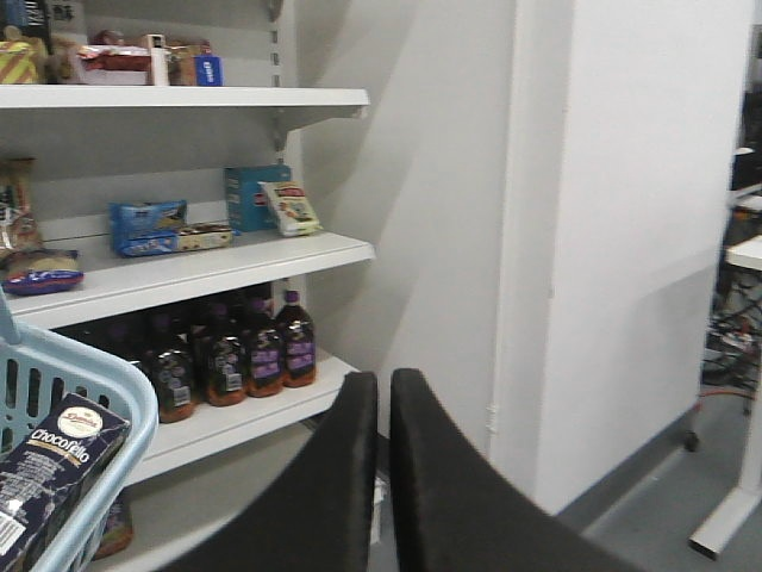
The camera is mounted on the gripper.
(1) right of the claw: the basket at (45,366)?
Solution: No.
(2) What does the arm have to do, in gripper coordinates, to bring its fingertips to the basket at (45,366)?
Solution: 22.3cm to the left, 13.6cm down, 25.3cm forward.
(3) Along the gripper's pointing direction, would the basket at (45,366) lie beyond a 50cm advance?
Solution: No.
